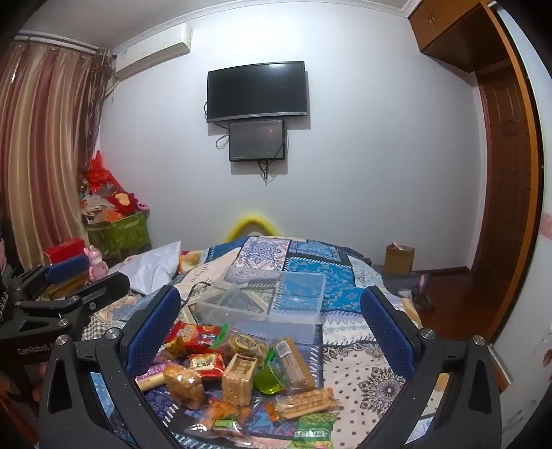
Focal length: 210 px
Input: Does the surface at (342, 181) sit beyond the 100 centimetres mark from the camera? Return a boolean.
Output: true
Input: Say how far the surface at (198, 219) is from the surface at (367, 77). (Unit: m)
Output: 1.735 metres
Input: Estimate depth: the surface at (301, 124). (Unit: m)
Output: 1.350 metres
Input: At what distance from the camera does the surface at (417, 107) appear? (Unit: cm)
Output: 115.8 centimetres
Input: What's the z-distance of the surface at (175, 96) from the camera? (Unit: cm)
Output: 138.0 centimetres
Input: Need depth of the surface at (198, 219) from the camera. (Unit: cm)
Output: 165.2 centimetres
